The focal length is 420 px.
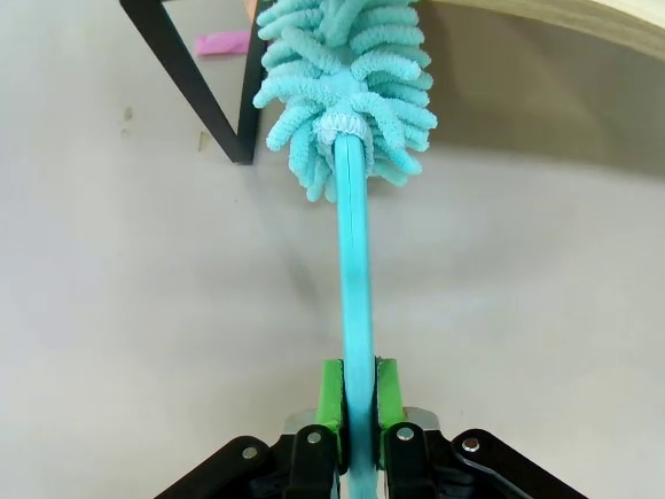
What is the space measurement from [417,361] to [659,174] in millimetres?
229

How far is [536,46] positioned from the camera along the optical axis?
9.73 inches

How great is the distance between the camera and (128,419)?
0.218m

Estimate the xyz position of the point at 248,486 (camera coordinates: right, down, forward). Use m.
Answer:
(-0.021, 0.058, 0.089)

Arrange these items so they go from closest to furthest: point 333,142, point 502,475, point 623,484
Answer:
point 502,475 < point 333,142 < point 623,484

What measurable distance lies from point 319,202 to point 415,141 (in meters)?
0.093

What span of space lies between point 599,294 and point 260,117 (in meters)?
0.239

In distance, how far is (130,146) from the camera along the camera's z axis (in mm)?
236

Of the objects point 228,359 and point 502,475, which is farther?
point 228,359

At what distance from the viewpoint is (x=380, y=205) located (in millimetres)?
233

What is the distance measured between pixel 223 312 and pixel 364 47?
0.157 meters

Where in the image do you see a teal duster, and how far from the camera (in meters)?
(354, 270), 0.129 meters

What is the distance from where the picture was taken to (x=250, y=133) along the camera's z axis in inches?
9.23

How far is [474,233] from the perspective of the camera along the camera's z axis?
232mm

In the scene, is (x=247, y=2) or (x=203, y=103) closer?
(x=203, y=103)

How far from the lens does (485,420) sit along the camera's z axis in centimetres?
22.0

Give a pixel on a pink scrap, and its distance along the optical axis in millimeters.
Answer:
(220, 41), 245 millimeters

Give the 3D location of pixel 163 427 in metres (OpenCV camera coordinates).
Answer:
(-0.101, 0.104, 0.218)

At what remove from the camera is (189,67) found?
0.123 metres
